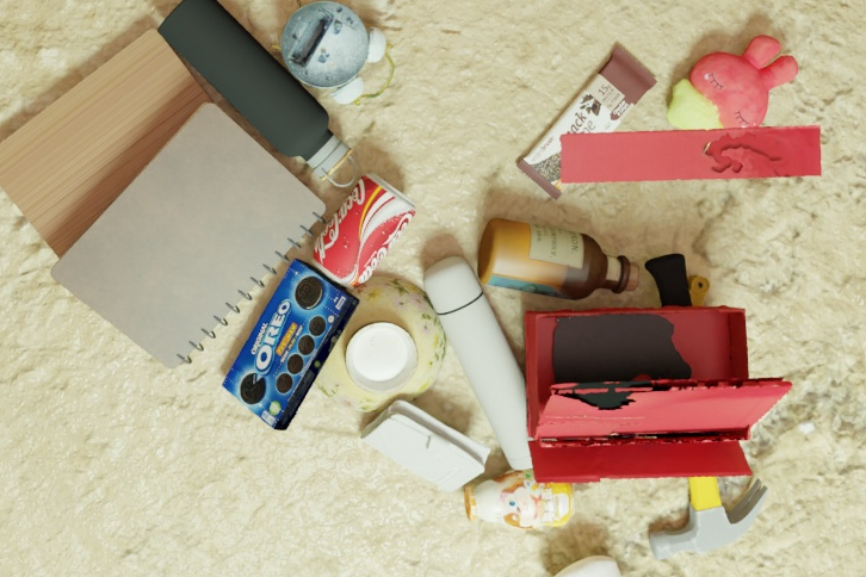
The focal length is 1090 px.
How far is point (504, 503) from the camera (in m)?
1.08
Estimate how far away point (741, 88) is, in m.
1.07
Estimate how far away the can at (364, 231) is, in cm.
106.8
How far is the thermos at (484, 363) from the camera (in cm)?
110.1
